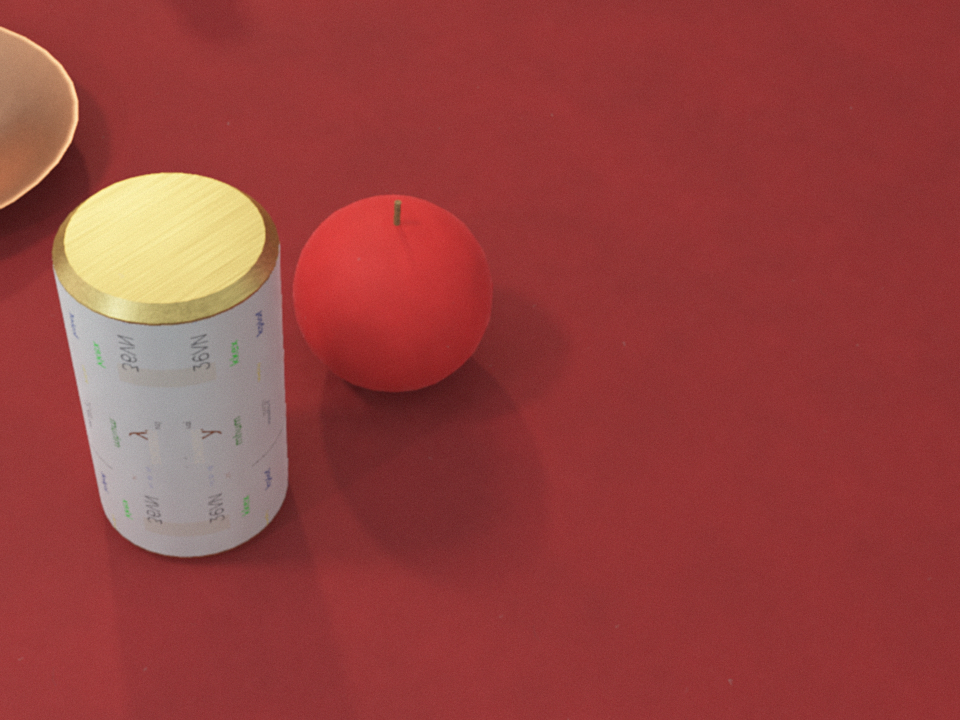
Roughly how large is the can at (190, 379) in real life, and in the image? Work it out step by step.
Actual size ≈ 13.1 cm
Edge pixels: (150, 175), (225, 550)
Size in pixels = √((225 - 150)² + (550 - 175)²) = 382 px
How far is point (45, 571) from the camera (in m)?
0.449
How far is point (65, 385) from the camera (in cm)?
50.7
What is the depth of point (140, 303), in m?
0.370
